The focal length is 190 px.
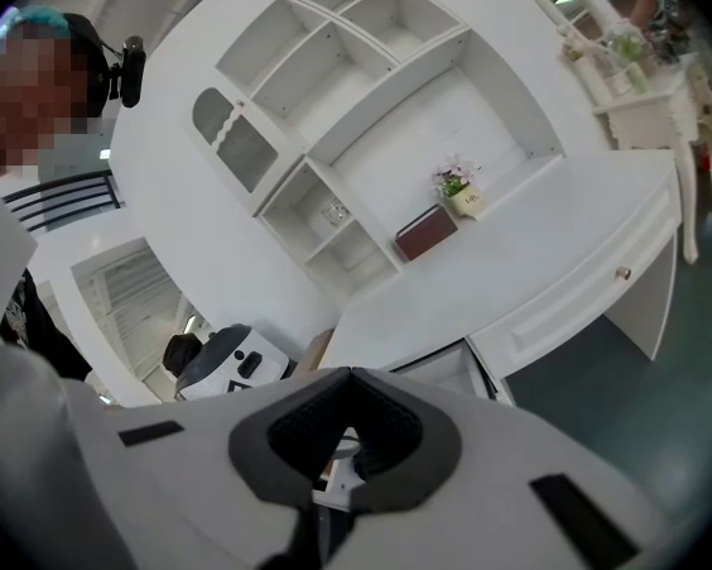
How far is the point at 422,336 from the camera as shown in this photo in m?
0.33

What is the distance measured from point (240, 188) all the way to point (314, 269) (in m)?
0.42

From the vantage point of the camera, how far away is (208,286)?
1.21 meters

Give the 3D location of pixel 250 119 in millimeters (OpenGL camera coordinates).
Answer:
(-361, 562, -469)

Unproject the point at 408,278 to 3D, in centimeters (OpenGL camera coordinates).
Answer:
(16.2, 1.9, -57.7)

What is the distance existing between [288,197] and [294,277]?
0.45 m

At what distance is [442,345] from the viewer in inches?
11.61

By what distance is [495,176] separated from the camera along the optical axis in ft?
1.97

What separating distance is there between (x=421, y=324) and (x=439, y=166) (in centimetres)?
64.3

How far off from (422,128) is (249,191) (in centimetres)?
70.5

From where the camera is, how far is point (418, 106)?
0.56 metres

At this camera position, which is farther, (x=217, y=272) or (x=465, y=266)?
(x=217, y=272)

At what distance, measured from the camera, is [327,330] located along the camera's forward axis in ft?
3.38

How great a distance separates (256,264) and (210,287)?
0.55m

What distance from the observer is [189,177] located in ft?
2.87

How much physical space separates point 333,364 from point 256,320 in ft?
3.19

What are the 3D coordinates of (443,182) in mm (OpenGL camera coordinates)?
(296, 341, -558)

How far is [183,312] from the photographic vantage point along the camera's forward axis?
11.860 feet

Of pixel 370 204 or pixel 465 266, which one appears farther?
pixel 370 204

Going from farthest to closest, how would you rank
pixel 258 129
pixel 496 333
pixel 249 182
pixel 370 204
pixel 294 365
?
pixel 294 365, pixel 370 204, pixel 249 182, pixel 258 129, pixel 496 333

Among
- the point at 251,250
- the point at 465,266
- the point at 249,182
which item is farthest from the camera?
the point at 251,250

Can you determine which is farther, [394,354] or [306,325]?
[306,325]

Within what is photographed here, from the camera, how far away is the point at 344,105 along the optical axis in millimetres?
600
